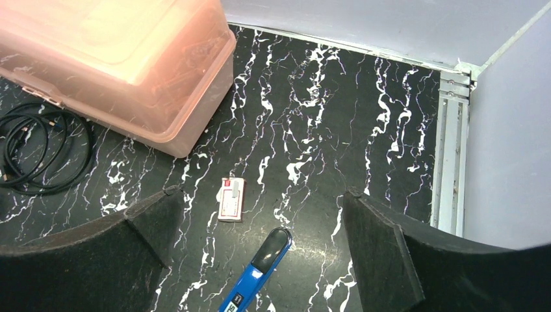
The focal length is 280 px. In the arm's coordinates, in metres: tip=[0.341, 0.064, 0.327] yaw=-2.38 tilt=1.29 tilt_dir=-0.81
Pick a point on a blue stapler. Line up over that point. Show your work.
Blue stapler: pixel (278, 242)
Going straight down, the gripper lands at: (269, 247)
Error right in the picture ≈ 0.013 m
Error up in the picture ≈ 0.007 m
Picture right, in the arm's axes = (cos(yaw), sin(yaw)) = (cos(-2.38), sin(-2.38)) = (-0.724, -0.690)
Picture up, in the arm's axes = (-sin(yaw), cos(yaw)) = (0.690, -0.724)
Move = error right × picture right + error up × picture up = 0.013 × (-0.724, -0.690) + 0.007 × (0.690, -0.724) = (-0.005, -0.014) m
Target = tip + move = (0.341, 0.064) + (-0.005, -0.014) = (0.336, 0.050) m
Length of the move = √((-0.005)² + (-0.014)²) = 0.015 m
Lined up already (within 0.02 m)? 0.015 < 0.02, so yes
